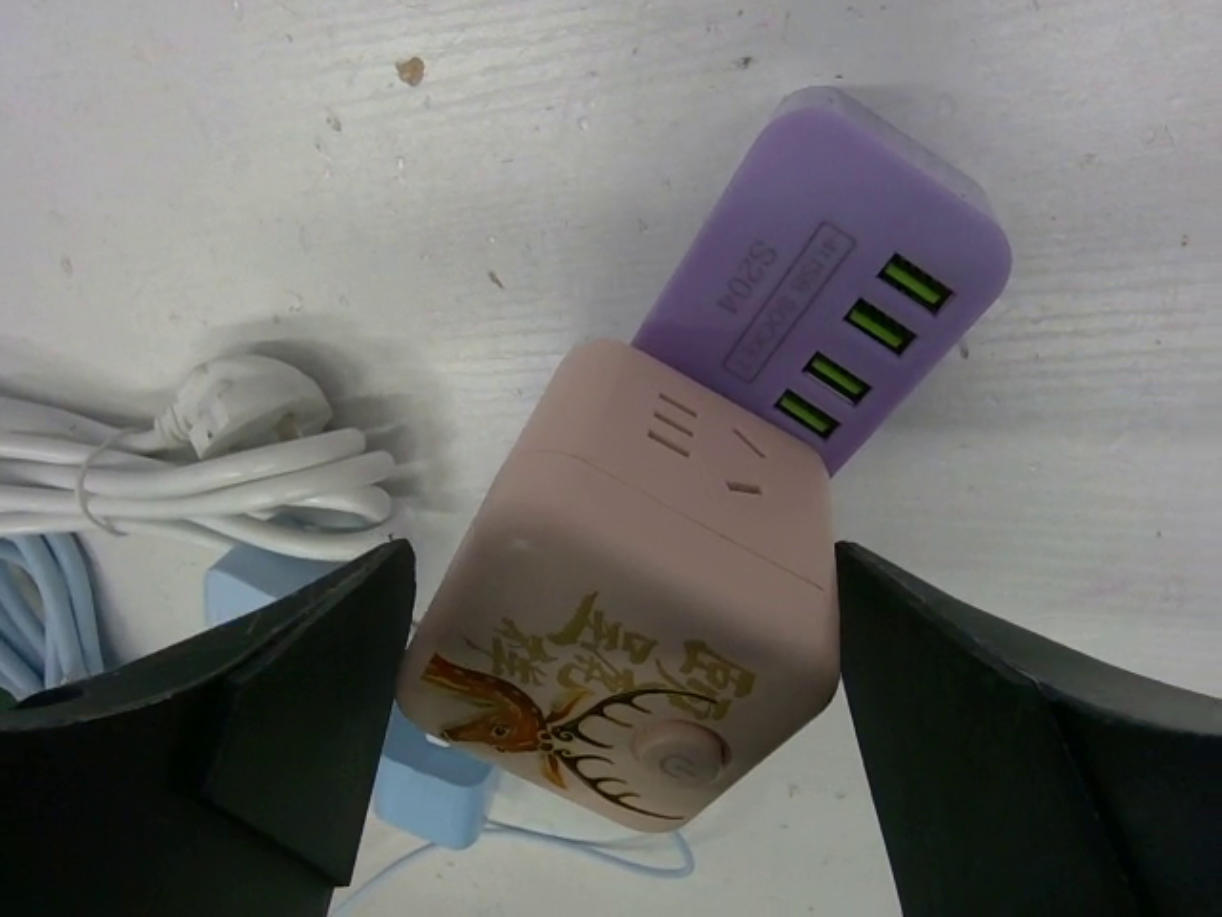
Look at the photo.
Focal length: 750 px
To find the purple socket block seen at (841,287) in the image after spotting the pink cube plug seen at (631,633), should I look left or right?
right

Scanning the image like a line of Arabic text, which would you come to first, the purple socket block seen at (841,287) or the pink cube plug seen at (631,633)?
the purple socket block

